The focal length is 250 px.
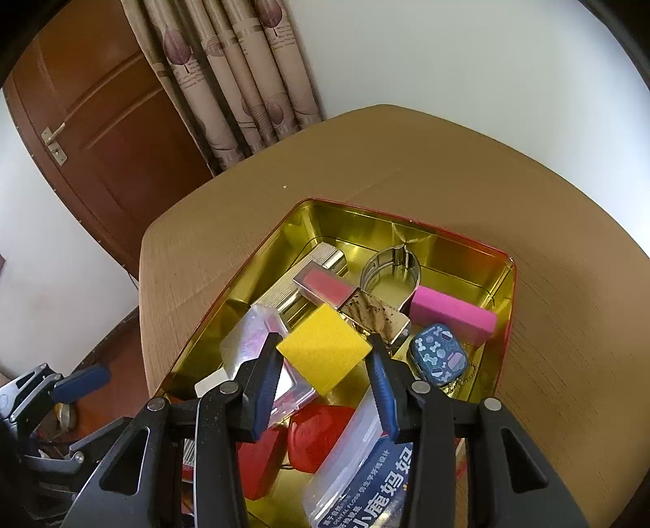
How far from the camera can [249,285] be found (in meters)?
0.19

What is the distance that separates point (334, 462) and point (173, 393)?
0.463 feet

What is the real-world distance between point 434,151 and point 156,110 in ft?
2.65

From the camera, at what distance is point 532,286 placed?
0.557ft

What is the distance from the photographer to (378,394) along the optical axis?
0.269ft

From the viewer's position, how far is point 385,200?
0.26 m

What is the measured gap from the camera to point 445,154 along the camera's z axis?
29.6 cm

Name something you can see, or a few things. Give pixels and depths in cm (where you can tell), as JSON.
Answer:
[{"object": "blue patterned case", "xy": [439, 353], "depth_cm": 12.7}, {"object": "yellow block", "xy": [325, 353], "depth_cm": 9.6}, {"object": "pink block", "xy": [453, 314], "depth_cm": 13.7}, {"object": "wooden door", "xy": [101, 134]}]

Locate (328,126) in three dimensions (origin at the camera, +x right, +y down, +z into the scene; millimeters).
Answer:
(9, -276, 407)

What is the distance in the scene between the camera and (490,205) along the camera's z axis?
0.23 metres

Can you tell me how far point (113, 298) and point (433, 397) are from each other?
4.363 ft

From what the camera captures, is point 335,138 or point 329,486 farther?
point 335,138

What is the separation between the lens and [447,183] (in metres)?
0.26

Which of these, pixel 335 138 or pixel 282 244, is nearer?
pixel 282 244

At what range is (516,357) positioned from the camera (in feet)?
0.48

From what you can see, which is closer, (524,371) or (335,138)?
(524,371)

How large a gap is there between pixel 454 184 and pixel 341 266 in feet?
0.61

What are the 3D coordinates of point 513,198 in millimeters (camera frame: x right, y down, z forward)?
(229, -92, 228)
